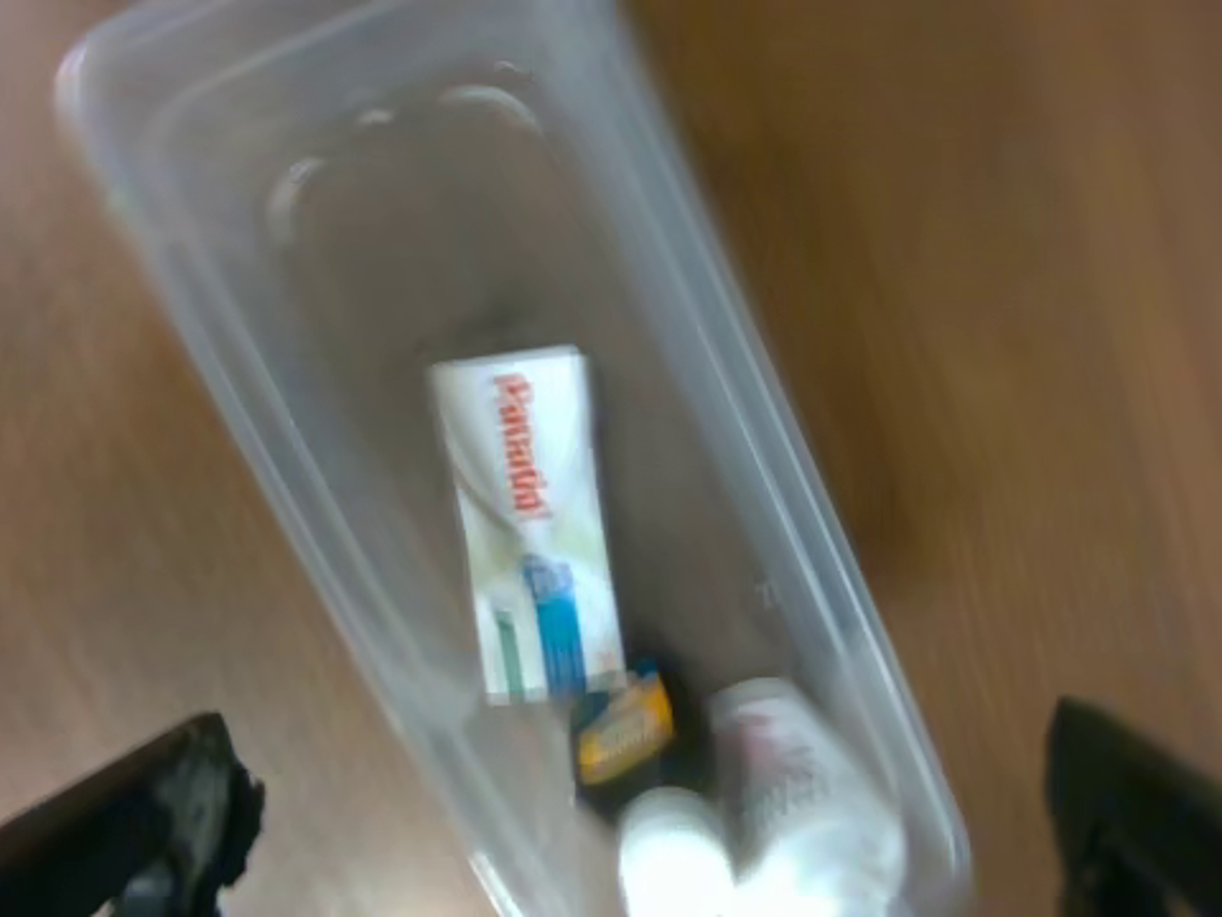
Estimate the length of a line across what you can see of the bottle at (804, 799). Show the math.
Real size ≈ 4.3 cm
Opposite edges: (730, 810), (873, 790)
Apparent size = √((873 − 730)² + (810 − 790)²) = 144 px
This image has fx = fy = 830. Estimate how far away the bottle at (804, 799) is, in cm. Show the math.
Distance from the camera = focal length × real size ÷ apparent size = 830 × 4.3 ÷ 144 = 24.8 cm
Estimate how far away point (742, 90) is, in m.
0.307
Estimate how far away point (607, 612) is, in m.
0.292
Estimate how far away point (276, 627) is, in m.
0.310
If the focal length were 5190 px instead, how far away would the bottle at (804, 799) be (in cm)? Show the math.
Distance from the camera = focal length × real size ÷ apparent size = 5190 × 4.3 ÷ 144 = 155.0 cm
